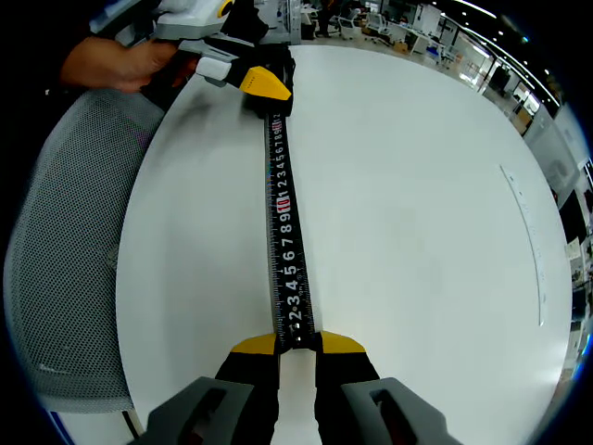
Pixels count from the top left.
How far off is pixel (x=311, y=296) from whoever took this picture?
[A] 0.016 metres [B] 0.067 metres [C] 0.033 metres [D] 0.134 metres
[D] 0.134 metres
Pixel (x=359, y=102): more than 0.1 metres from the lens or not?
[A] No [B] Yes
[B] Yes
How far back from the lens is the blade located at (x=280, y=213)?
[A] 0.019 metres [B] 0.036 metres [C] 0.136 metres [D] 0.070 metres
[C] 0.136 metres
Report the depth value at pixel (x=315, y=233).
[A] 0.149 metres [B] 0.301 metres [C] 0.608 metres
[A] 0.149 metres
At what distance from the camera does pixel (x=397, y=103) appear?
[A] 0.094 metres [B] 0.205 metres
[B] 0.205 metres
How far into the scene is pixel (x=300, y=358), counting from the camera?
[A] 0.120 metres [B] 0.182 metres [C] 0.079 metres
[A] 0.120 metres
